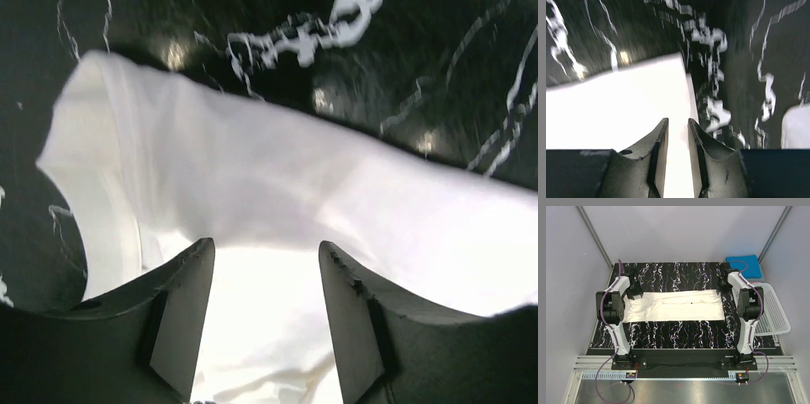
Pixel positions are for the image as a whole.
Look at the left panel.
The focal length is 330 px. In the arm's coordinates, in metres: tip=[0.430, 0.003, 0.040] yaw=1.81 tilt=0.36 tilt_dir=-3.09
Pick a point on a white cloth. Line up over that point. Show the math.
White cloth: pixel (278, 176)
Spot straight below the gripper: (263, 220)
Gap right in the picture ~ 0.007 m
Gap up in the picture ~ 0.024 m
Picture right, in the arm's axes = (cos(yaw), sin(yaw)) = (cos(1.81), sin(1.81)) = (-0.237, 0.972)
Picture up, in the arm's axes = (-sin(yaw), cos(yaw)) = (-0.972, -0.237)
Move = gap right * picture right + gap up * picture up = 0.007 * (-0.237, 0.972) + 0.024 * (-0.972, -0.237) = (-0.025, 0.001) m
Target = tip + move = (0.430, 0.003) + (-0.025, 0.001) = (0.405, 0.004) m
Distance to move = sqrt((-0.025)**2 + 0.001**2) = 0.025 m
Lined up to begin with (within 0.02 m)? 0.025 >= 0.02, so no
